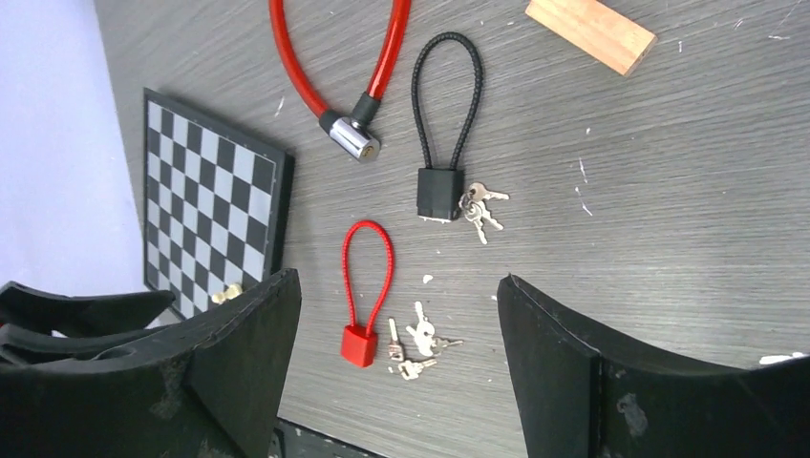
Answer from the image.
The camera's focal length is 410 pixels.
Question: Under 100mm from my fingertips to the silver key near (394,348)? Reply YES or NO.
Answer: NO

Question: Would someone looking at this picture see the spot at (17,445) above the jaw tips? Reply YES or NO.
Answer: NO

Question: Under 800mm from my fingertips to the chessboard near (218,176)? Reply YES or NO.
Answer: YES

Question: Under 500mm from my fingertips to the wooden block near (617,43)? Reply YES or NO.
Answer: YES

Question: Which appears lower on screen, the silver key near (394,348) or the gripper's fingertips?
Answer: the silver key near (394,348)

